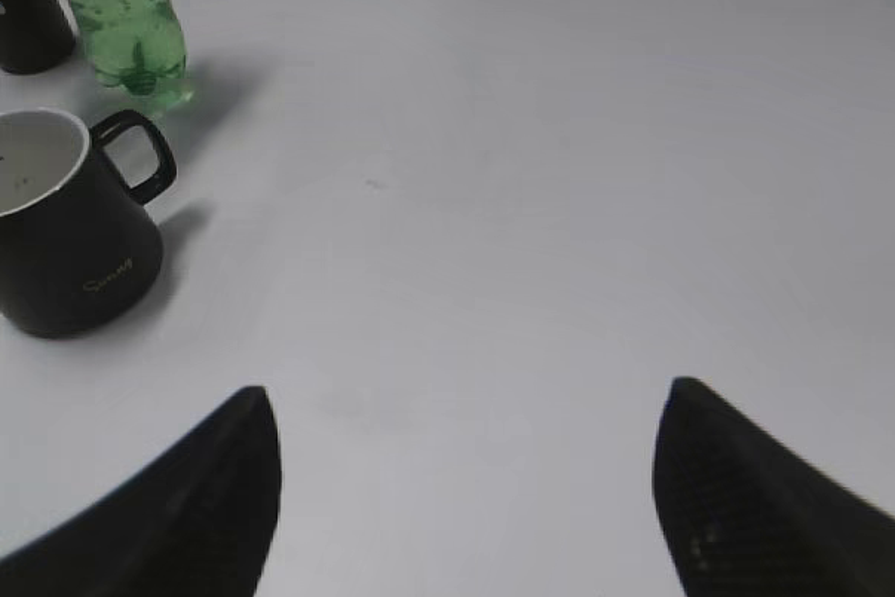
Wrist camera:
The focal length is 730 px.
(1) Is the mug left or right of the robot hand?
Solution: left
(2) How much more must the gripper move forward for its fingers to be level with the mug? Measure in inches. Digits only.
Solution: 9.1
